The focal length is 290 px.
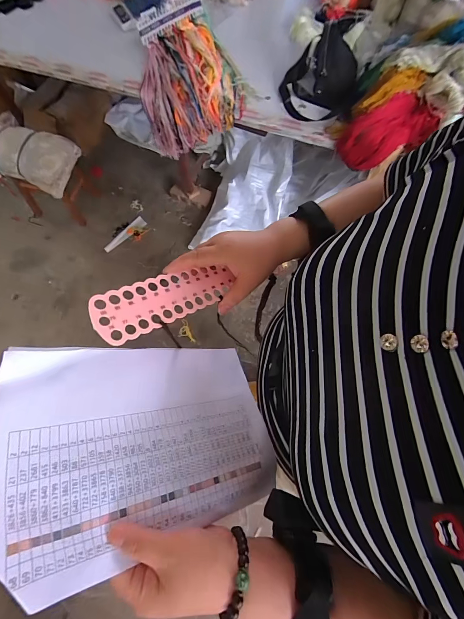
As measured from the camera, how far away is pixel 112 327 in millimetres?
302

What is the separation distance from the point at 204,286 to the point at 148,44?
1401mm

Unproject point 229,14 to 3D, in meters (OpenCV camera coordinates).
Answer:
(-0.009, -1.344, 1.326)

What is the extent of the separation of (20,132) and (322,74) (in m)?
1.343

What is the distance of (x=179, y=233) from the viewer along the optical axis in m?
1.677

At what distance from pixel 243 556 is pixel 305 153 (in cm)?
175.6

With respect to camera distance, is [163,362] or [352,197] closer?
[163,362]

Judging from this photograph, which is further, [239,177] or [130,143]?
[130,143]

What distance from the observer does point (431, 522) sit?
0.173 metres

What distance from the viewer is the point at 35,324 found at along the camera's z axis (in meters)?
1.592

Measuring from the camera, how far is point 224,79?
111.2cm

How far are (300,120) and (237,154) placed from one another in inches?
24.89

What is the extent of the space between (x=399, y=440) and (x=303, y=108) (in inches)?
49.55

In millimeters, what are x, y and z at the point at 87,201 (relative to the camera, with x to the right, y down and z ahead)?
(-846, -631, 1696)

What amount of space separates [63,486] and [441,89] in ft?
4.580

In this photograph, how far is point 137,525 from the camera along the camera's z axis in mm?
263

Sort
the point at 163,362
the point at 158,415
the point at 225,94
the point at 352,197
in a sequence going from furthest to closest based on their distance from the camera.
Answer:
the point at 225,94
the point at 352,197
the point at 163,362
the point at 158,415

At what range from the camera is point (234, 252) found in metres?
0.370

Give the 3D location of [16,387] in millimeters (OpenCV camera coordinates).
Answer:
(-204, 73, 274)

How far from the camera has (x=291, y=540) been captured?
28.5cm

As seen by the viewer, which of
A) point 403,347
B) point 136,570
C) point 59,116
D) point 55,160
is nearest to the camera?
point 403,347

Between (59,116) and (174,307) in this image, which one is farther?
(59,116)

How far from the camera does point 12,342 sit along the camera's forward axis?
5.046ft
